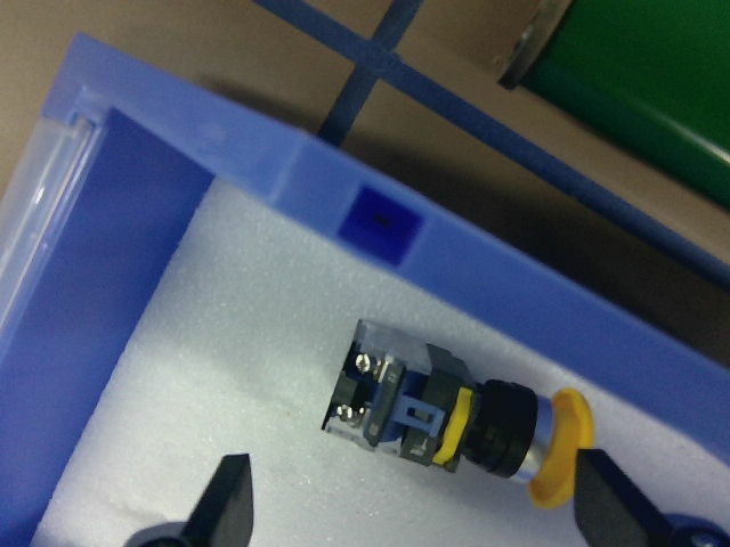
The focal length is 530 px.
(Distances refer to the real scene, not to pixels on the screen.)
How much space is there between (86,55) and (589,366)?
153 millimetres

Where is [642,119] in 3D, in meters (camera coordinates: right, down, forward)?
(0.074, -0.042, 0.142)

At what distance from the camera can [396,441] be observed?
6.38 inches

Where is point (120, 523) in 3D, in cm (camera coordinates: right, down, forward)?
(-9.5, 9.5, 20.1)

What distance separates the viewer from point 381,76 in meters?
0.204

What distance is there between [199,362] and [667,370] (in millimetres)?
158

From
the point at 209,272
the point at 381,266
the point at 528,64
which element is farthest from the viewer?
the point at 209,272

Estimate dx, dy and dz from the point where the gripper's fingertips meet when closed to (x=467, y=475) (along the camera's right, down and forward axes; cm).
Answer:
(2.4, 1.7, 3.5)

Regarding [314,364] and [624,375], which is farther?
[314,364]

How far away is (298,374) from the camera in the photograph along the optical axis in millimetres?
193

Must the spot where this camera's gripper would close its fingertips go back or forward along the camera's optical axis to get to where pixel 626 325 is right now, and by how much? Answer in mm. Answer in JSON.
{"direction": "back", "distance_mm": 83}

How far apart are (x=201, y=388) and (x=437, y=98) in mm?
141

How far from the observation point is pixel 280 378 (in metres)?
0.194

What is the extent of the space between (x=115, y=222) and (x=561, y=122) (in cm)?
16.4

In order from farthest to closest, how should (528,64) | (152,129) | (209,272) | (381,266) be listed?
(209,272) > (528,64) > (152,129) > (381,266)

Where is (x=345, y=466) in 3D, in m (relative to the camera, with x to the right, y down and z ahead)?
(-0.009, 0.071, 0.196)

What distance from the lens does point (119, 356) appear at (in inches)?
7.61

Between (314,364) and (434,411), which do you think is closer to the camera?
(434,411)

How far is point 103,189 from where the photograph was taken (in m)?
0.153

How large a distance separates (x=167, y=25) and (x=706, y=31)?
181mm

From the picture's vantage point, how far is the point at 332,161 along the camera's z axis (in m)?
0.074

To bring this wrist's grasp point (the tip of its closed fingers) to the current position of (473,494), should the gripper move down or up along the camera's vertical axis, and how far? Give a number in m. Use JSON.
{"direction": "down", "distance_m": 0.023}

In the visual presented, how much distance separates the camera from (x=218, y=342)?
0.632ft

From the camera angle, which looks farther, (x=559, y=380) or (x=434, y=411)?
(x=559, y=380)

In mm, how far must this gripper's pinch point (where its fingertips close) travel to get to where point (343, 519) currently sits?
55

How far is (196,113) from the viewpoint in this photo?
0.096m

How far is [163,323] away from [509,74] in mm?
142
